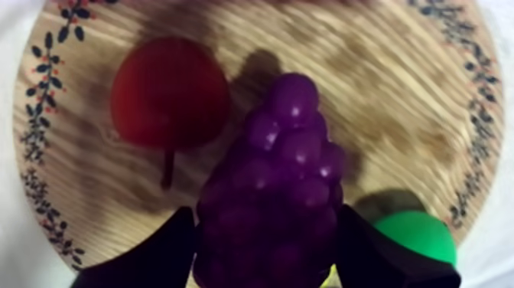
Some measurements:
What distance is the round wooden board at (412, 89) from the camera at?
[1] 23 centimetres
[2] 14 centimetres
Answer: 2
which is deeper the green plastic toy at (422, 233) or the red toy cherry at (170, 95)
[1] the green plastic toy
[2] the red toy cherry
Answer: 1
